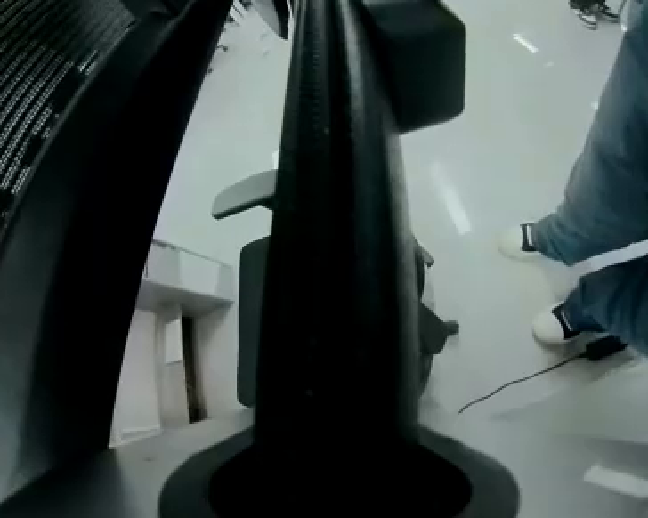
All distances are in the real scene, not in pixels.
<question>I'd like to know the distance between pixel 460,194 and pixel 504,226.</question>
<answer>23.9 centimeters.</answer>
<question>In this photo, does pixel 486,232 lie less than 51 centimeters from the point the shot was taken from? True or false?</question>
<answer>False.</answer>
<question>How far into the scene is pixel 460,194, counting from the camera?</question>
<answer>109.7 centimeters.</answer>
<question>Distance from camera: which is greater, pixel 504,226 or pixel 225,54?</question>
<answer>Pixel 225,54.</answer>
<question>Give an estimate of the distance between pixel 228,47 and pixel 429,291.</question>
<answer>392.6 centimeters.</answer>
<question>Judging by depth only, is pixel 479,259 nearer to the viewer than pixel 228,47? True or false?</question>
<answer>True.</answer>
